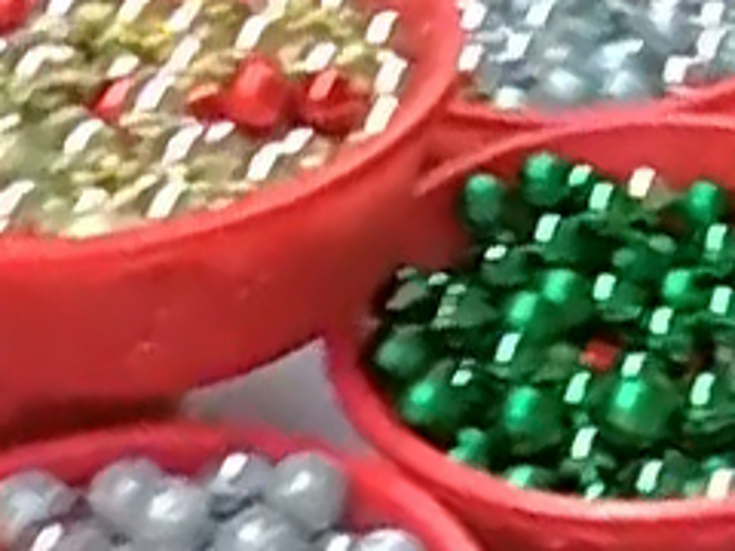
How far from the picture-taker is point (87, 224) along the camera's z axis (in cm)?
91.8

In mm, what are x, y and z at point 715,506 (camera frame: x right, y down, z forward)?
(169, 113, 885)

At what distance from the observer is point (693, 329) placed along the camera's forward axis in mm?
1102

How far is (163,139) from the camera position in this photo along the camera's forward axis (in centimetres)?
95.8

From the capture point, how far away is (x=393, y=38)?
3.444ft

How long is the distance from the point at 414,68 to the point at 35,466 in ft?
0.992

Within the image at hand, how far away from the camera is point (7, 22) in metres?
1.116

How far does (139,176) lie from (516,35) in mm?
420

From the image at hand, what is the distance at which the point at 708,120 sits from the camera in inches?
45.22

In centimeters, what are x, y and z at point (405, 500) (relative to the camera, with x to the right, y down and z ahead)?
(1.9, 10.9, 89.9)

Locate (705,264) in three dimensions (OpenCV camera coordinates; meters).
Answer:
(0.205, -0.006, 1.106)

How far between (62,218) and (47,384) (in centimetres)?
11.8

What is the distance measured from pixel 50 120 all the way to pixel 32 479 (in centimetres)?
19.6

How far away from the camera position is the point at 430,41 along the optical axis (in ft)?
3.496

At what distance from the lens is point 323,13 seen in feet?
3.586

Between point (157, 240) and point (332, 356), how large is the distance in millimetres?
159

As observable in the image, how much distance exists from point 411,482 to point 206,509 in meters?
0.102

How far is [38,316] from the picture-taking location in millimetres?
935
